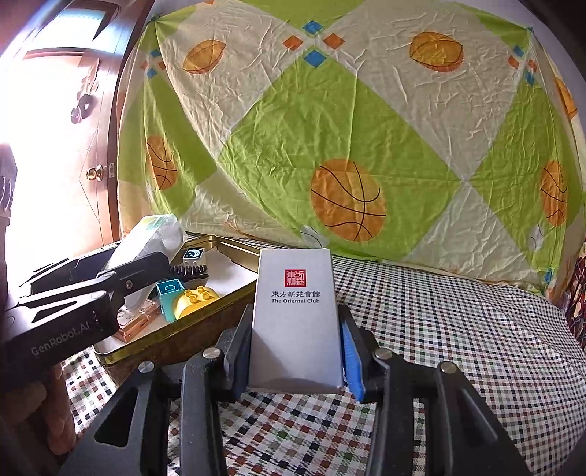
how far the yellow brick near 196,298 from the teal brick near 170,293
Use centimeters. 3.6
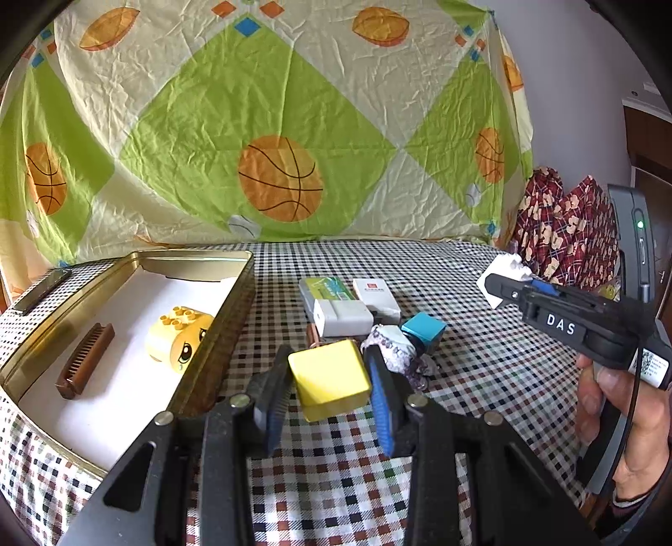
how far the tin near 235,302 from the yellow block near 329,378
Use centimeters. 15.6
